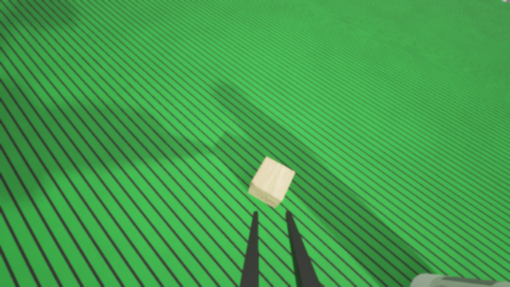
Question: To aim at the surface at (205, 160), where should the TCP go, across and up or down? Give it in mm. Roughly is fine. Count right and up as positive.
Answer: -59, +2

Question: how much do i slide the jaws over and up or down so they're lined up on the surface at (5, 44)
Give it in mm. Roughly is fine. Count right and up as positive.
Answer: -313, +104

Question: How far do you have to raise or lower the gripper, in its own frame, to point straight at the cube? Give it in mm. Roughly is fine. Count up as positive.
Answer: +2

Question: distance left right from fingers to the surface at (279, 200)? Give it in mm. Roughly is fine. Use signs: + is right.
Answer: +7

